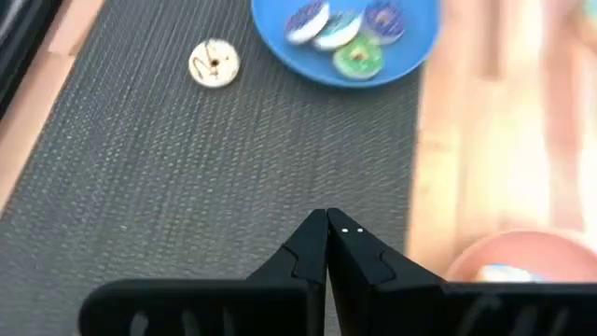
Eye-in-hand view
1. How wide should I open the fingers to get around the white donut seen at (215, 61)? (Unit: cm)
Approx. 4.8 centimetres
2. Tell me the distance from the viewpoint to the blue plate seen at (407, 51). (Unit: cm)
Approx. 29.5 centimetres
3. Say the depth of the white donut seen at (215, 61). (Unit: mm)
Approx. 286 millimetres
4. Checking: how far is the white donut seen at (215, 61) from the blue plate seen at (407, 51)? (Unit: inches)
Approx. 7.3 inches
